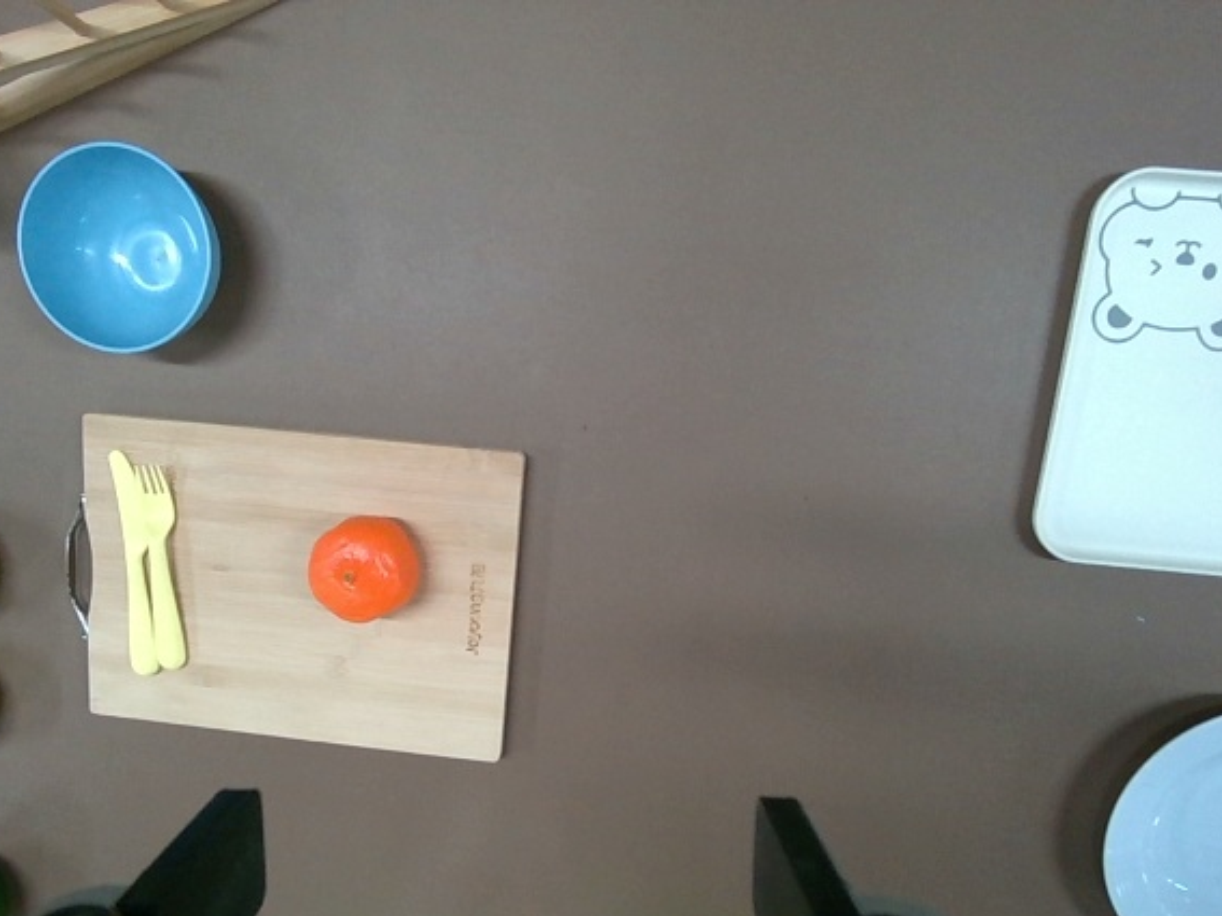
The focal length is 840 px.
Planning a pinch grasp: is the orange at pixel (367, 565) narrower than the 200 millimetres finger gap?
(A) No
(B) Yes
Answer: B
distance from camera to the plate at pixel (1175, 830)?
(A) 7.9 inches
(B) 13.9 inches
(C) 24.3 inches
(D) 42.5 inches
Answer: C
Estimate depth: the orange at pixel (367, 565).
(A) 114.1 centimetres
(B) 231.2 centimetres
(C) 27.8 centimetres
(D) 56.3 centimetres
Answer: D
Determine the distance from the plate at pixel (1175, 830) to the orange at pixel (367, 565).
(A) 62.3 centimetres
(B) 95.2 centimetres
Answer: A
